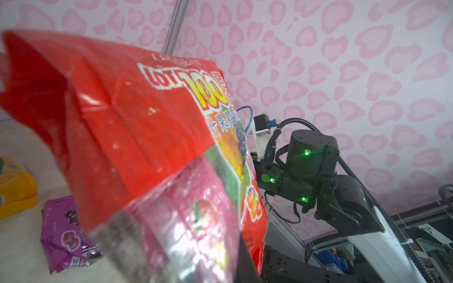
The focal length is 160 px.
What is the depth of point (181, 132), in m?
0.06
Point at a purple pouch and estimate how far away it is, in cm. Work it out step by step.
Pixel: (71, 250)
Opposite edges: (56, 199), (77, 266)
Apparent size = sqrt((77 - 56)^2 + (266 - 199)^2) = 70 px
True size: about 13.8 cm
Distance from the camera = focal length * true size / apparent size = 160 * 13.8 / 70 = 31.5 cm
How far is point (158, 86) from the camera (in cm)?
6.7
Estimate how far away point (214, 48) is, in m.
0.63
